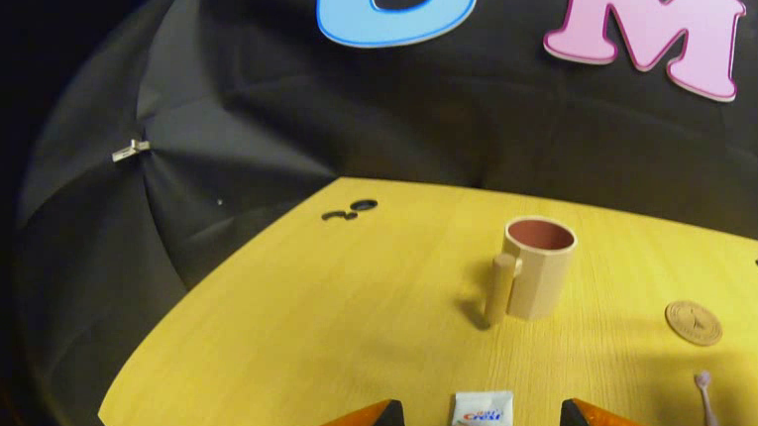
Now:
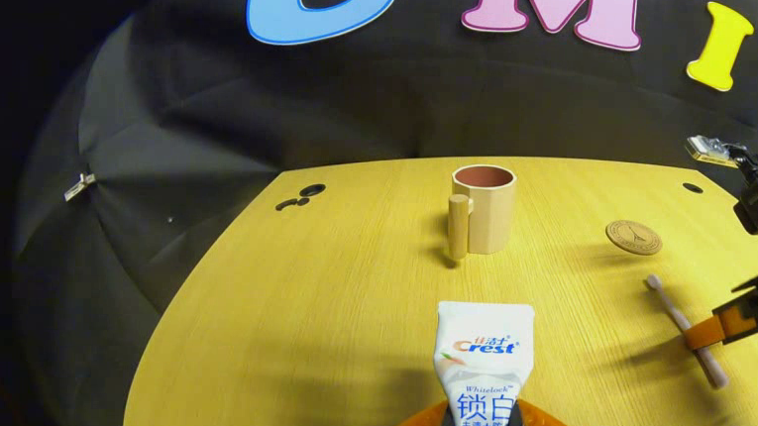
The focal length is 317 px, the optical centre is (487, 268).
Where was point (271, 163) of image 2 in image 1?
[330, 167]
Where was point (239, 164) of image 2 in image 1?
[297, 162]
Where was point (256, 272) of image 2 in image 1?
[280, 284]
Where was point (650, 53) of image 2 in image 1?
[744, 106]
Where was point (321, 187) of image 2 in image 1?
[373, 204]
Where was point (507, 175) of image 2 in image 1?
[567, 236]
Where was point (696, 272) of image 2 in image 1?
[748, 372]
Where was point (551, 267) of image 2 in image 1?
[593, 345]
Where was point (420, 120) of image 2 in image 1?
[490, 149]
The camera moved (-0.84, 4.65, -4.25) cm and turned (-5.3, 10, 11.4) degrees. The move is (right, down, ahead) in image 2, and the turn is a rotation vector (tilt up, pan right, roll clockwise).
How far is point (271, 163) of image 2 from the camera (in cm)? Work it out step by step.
In image 1: (330, 167)
Lens distortion: too large to triangulate
Depth: about 53.9 cm
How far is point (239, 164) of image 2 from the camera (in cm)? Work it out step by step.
In image 1: (297, 162)
Lens distortion: too large to triangulate
Depth: about 49.0 cm
